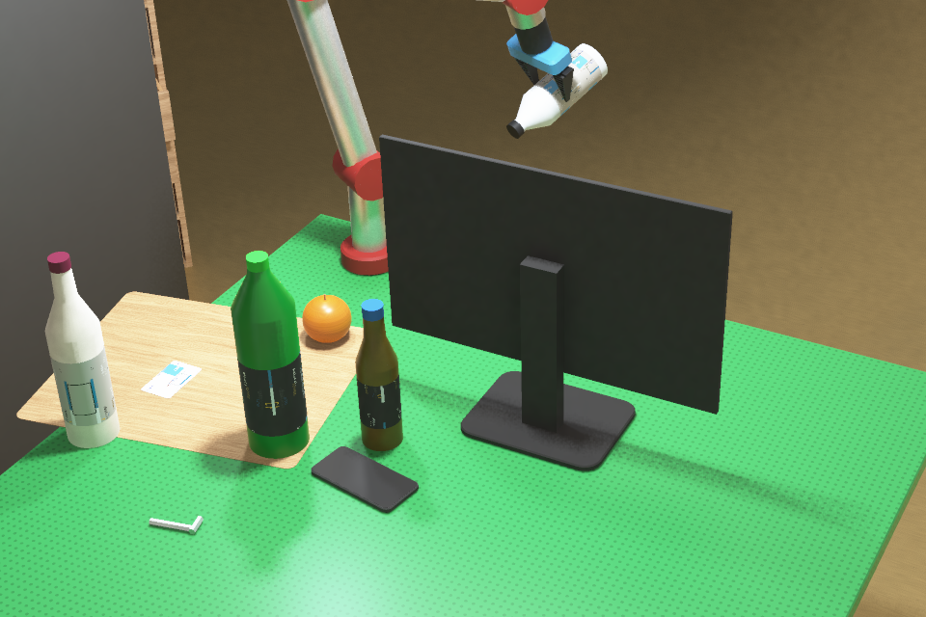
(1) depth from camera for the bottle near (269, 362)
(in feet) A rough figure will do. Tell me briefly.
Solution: Maybe 7ft.
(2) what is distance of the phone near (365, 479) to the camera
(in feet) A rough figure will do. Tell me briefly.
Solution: About 7ft from the camera.
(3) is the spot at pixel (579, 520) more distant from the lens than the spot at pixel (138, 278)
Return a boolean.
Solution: false
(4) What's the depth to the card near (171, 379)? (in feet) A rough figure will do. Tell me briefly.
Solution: Looks like 8ft.
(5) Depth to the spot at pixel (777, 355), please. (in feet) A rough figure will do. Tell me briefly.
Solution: About 8ft.
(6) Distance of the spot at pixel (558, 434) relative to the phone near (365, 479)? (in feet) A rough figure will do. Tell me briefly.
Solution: It comes to 1ft.
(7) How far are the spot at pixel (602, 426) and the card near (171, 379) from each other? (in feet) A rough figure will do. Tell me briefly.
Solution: ~2ft
